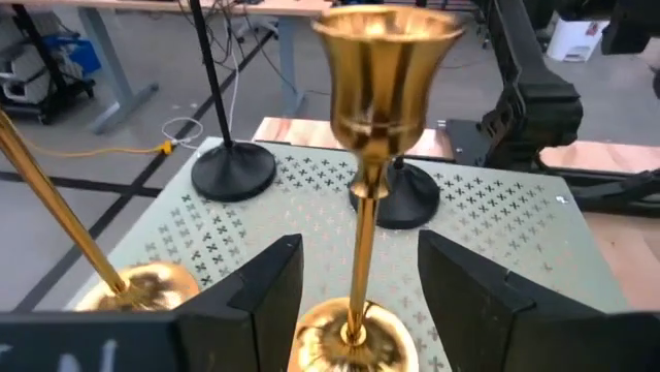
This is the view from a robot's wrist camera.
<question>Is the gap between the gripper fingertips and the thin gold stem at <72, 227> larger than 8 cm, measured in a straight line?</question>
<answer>Yes</answer>
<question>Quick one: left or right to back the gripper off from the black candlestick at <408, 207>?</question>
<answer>Left</answer>
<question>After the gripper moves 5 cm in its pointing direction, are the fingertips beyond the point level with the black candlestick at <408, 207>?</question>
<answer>No</answer>
